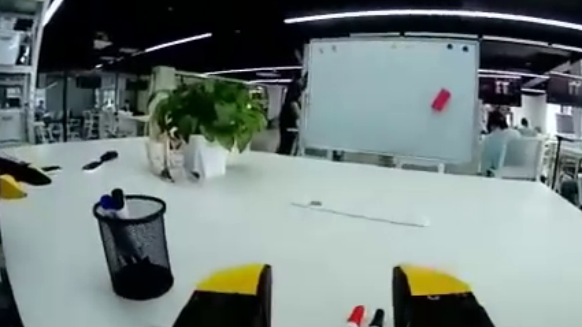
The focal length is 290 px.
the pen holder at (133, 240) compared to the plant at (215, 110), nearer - The pen holder.
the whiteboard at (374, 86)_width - 0.589 m.
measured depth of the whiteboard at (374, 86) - 1.440 m.
